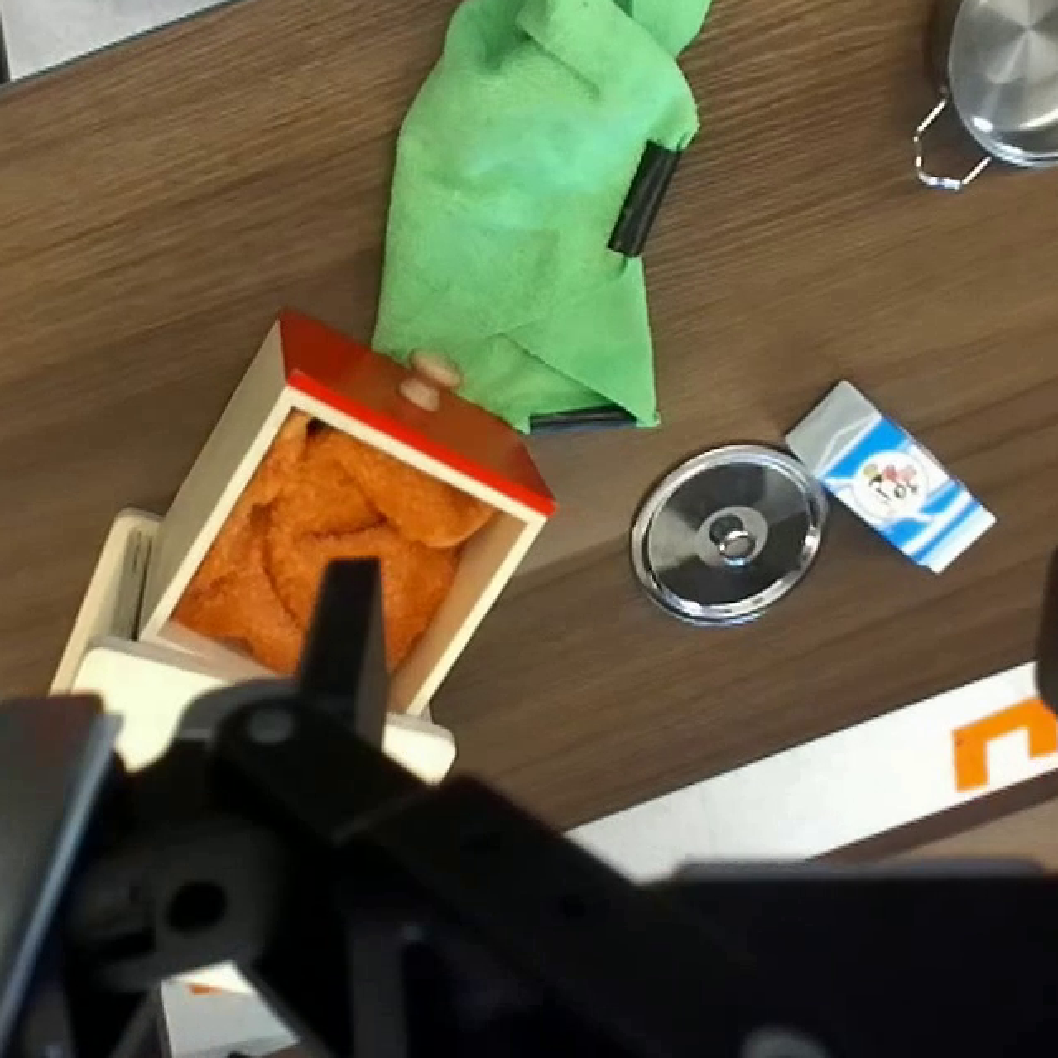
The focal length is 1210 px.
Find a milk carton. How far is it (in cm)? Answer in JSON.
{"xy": [893, 477], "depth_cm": 58.5}
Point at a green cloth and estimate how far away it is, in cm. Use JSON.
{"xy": [537, 182], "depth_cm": 49.5}
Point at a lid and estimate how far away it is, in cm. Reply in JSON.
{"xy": [727, 533], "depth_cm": 60.4}
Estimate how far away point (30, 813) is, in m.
0.101
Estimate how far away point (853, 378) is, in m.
0.573
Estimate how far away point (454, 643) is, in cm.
52.1
